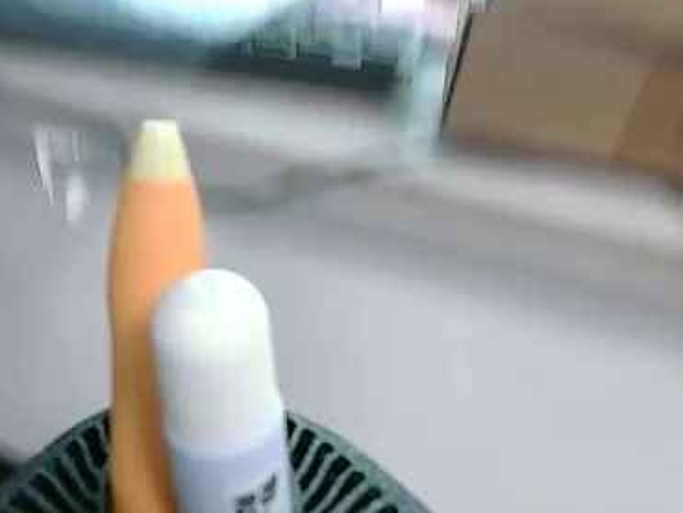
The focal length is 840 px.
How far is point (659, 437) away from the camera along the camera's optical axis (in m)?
0.39

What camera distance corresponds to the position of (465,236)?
0.37m

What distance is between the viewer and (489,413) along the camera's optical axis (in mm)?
413

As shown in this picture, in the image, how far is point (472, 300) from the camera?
0.39 meters

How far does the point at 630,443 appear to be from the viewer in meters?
0.40

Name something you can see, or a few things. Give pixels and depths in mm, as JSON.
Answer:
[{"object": "white-capped grey stick", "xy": [223, 447], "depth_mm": 91}, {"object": "slim orange pencil", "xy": [141, 313], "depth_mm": 100}]

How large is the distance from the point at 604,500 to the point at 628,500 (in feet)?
0.04

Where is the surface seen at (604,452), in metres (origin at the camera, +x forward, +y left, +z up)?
(0.402, -0.119, -0.090)

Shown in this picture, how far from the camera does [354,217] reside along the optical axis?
1.268 ft

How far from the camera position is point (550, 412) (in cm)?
40.2

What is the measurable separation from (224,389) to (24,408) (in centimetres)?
49.6

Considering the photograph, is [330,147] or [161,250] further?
[330,147]

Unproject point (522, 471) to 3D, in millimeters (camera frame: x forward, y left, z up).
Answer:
(422, -87, -105)

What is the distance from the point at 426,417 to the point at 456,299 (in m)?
0.07

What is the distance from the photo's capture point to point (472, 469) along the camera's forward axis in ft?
1.41

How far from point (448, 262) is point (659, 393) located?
105 mm
